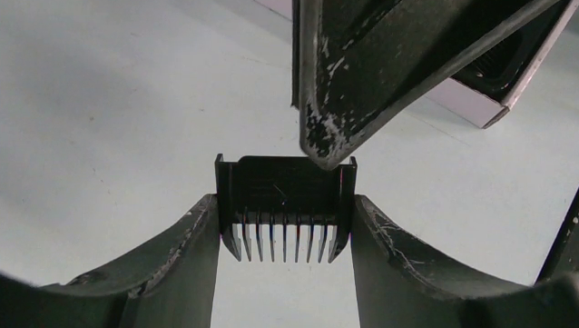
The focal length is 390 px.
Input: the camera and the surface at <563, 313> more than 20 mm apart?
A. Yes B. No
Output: A
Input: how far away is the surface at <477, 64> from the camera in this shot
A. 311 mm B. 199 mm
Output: A
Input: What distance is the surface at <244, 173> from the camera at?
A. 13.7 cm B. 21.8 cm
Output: A
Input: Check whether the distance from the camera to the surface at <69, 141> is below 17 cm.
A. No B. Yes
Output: A
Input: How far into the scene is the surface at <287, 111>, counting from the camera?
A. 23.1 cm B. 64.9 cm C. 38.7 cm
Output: C
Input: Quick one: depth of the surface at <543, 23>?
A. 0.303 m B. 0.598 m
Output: A
